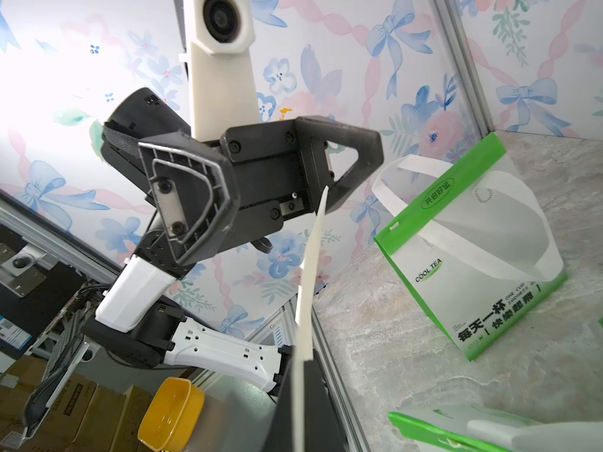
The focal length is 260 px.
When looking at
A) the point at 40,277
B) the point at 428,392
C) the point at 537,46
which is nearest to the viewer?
the point at 428,392

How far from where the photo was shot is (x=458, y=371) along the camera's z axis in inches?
16.50

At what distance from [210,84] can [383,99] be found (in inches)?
23.86

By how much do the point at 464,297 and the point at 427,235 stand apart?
0.118m

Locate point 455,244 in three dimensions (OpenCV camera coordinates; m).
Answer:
(0.198, 0.023, 0.321)

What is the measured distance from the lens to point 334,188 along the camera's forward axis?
160 mm

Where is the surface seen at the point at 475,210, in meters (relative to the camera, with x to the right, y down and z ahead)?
(0.225, -0.019, 0.321)

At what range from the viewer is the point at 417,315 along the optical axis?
20.58 inches

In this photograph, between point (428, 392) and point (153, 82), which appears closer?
point (428, 392)

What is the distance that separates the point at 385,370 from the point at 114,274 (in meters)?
0.667

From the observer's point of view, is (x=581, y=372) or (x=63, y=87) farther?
(x=63, y=87)

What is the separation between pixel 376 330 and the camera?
56.5cm

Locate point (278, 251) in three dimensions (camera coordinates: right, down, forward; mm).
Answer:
(-65, 70, 746)

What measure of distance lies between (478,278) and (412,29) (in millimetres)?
569

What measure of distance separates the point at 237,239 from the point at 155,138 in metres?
0.068

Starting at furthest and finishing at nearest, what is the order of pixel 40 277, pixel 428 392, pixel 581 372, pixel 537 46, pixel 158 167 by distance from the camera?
1. pixel 40 277
2. pixel 537 46
3. pixel 428 392
4. pixel 581 372
5. pixel 158 167

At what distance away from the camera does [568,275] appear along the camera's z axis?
1.308ft

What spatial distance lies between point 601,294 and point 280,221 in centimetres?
50.1

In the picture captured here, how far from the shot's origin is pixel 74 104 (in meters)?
0.516

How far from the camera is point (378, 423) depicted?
1.475 feet

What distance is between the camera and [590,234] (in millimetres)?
414

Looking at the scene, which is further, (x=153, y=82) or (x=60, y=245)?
(x=60, y=245)

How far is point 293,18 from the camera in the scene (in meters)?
0.543
